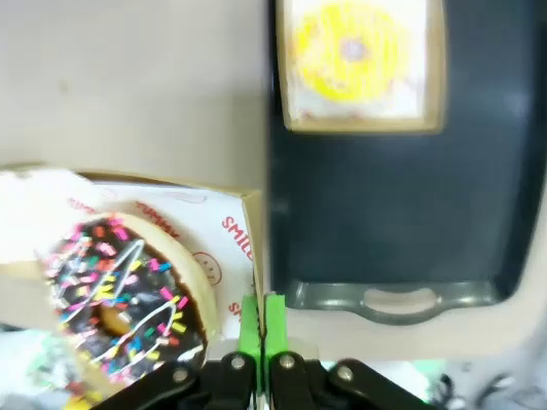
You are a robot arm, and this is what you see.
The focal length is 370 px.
Work out how far the yellow donut near (353, 49) is from the camera's viewpoint.
approx. 278mm
What's the distance between the spot at pixel (137, 195) and the spot at pixel (397, 35)?
approx. 246mm
Would you say the spot at pixel (275, 325) is behind the spot at pixel (475, 241), depth-wise, from the camera's view? Answer yes or no.
no
Please report the distance between the lens and the spot at pixel (397, 35).
approx. 274mm
What depth would a depth sensor at the camera report for the spot at pixel (59, 400)?
approx. 701mm
Which is farther out, the spot at pixel (415, 74) or the spot at pixel (361, 380)?
the spot at pixel (415, 74)
What is the true 3D distance from the yellow donut near (353, 49) to the spot at pixel (415, 74)?
approx. 61mm
